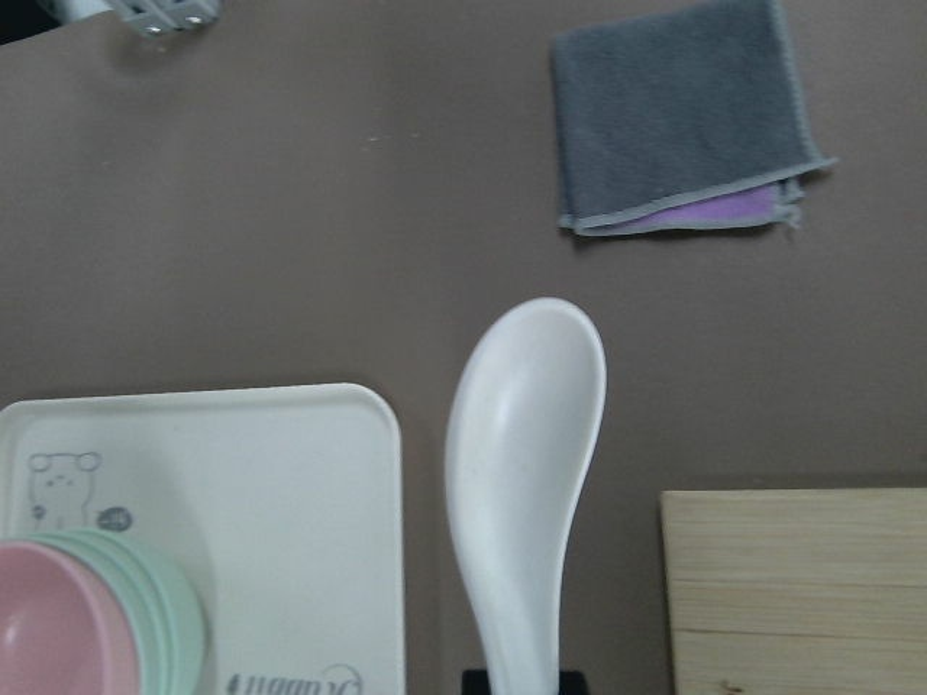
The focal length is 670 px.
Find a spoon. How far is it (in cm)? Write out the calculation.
Pixel: (526, 413)
Edges: (446, 484), (575, 504)
Size in pixels = √((575 − 446)² + (504 − 484)²) = 131 px
Physical size ≈ 3.2 cm
Distance = focal length × physical size / size in pixels = 670 × 3.2 / 131 = 16.4 cm
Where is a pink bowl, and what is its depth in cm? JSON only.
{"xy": [65, 633], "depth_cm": 36.1}
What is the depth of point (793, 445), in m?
0.329
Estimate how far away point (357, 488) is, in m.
0.388
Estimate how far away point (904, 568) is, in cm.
29.4
